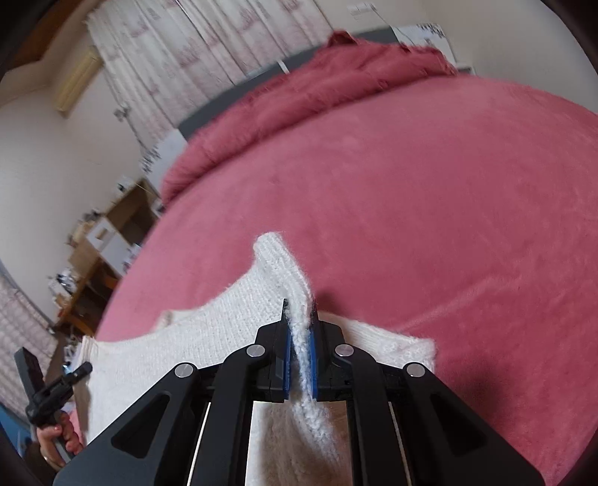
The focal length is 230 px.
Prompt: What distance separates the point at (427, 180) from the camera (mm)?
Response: 253

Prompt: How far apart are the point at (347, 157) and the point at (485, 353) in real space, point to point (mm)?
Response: 381

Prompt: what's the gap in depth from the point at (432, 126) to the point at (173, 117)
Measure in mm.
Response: 1076

